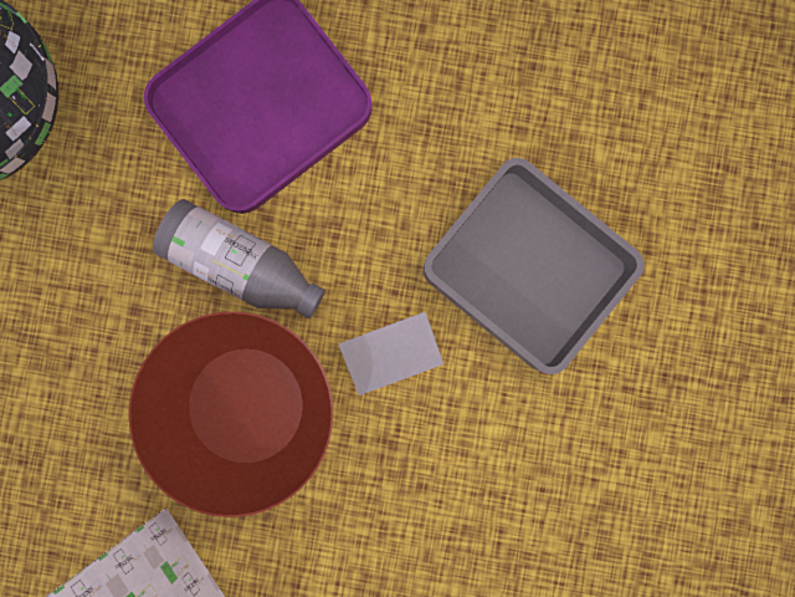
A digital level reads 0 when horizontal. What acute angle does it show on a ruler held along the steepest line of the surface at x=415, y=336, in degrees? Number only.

19

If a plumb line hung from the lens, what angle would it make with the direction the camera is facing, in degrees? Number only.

2

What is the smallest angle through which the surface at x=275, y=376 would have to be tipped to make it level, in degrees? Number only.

0

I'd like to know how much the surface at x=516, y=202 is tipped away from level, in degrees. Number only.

0

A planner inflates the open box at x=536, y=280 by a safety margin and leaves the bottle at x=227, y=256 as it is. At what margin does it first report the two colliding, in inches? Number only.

3.5

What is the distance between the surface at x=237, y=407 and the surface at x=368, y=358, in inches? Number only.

5.0

